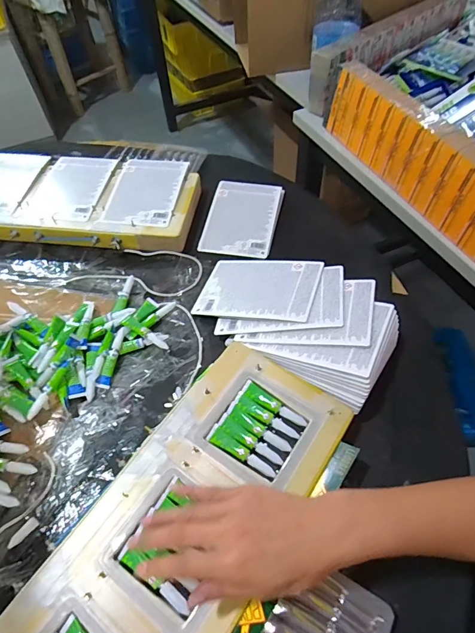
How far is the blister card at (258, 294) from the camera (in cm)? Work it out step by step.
Endpoints: (203, 287), (315, 293)
Real size ≈ 16.0 cm
Size in the image = √((315 - 203)² + (293 - 287)²) = 112 px
Focal length ≈ 390 px
Distance = focal length · real size / size in the image = 390 · 16.0 / 112 = 55.7 cm
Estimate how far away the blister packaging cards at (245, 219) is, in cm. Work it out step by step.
Endpoints: (250, 183), (231, 256)
Real size ≈ 13.0 cm
Size in the image = √((250 - 231)² + (256 - 183)²) = 75 px
Distance = focal length · real size / size in the image = 390 · 13.0 / 75 = 67.6 cm
